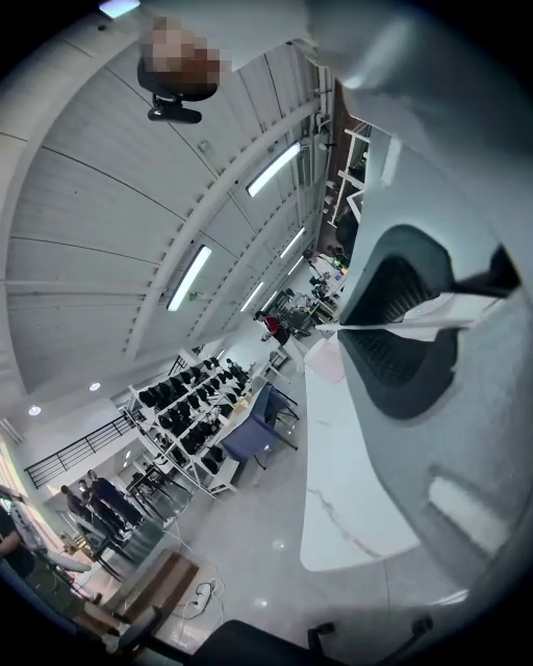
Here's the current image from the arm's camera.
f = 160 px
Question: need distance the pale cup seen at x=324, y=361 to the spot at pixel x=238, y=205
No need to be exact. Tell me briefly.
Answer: Best guess: 299 centimeters.

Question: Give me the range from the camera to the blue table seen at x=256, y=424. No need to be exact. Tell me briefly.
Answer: Close to 137 centimeters.

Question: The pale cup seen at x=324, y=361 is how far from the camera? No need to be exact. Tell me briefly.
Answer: Looks like 35 centimeters.

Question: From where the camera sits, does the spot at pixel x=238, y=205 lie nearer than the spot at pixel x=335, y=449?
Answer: No

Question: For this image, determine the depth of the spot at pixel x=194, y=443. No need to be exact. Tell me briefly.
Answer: Around 167 centimeters.

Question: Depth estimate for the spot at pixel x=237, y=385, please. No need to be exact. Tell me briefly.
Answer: Close to 328 centimeters.

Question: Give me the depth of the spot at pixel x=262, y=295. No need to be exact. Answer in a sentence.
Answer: That's 510 centimeters.

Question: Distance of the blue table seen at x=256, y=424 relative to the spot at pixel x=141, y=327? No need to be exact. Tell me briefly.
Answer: About 233 centimeters, straight-line.

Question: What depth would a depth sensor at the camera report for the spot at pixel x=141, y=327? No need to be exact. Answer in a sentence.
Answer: It's about 223 centimeters away.

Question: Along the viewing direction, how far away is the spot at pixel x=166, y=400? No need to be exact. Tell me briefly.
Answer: Estimated at 201 centimeters.

